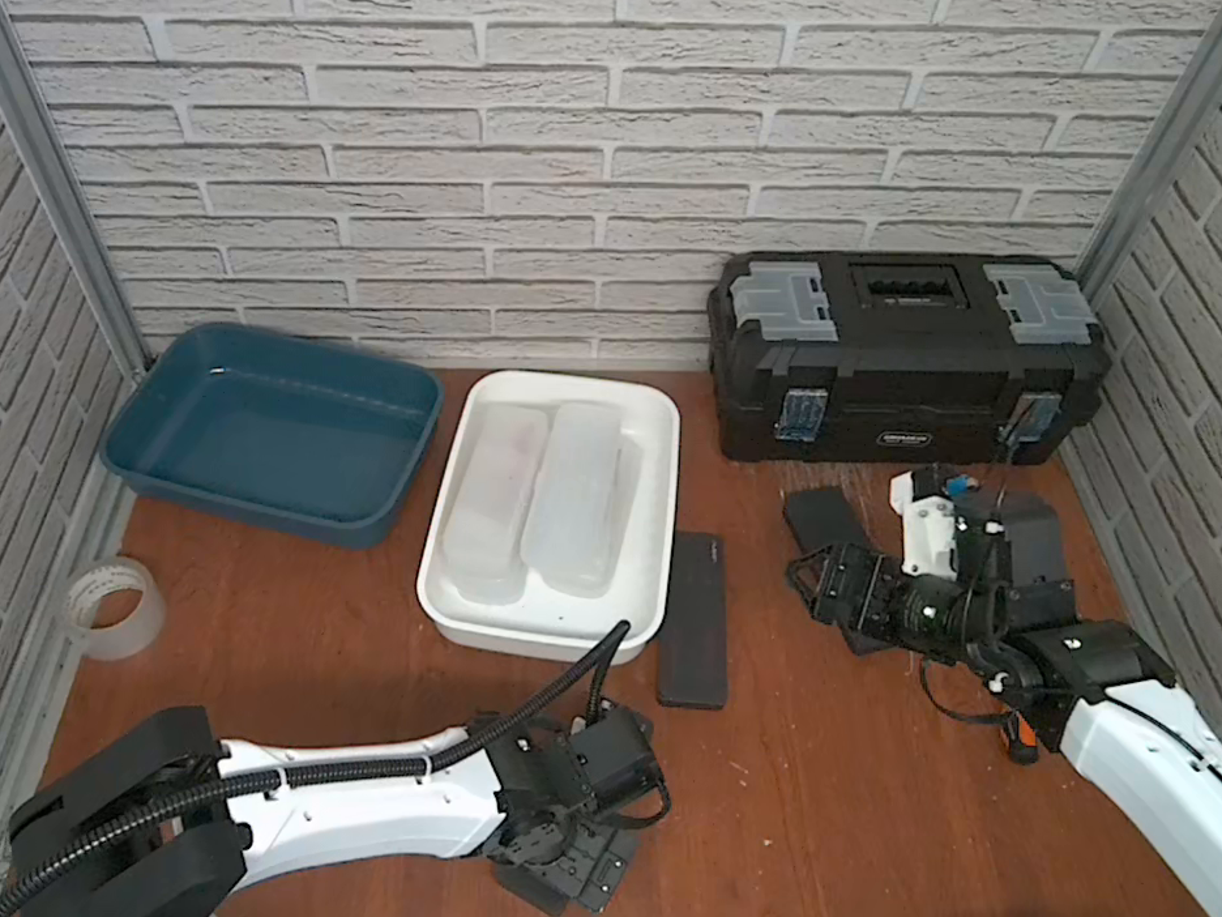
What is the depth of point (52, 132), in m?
1.007
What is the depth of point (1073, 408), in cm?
103.4
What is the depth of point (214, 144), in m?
1.034
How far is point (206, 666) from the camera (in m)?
0.966
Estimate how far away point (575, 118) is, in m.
1.009
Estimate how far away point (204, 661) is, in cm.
96.7
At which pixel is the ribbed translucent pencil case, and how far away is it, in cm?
(581, 537), 97.1 cm
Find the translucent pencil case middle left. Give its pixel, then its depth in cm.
(492, 495), 99.5 cm
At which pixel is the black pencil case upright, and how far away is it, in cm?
(693, 647), 96.8 cm
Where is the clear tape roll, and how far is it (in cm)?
(123, 574), 99.0 cm
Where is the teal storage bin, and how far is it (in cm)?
(256, 419), 119.9 cm
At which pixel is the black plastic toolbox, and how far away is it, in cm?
(819, 359), 101.3 cm
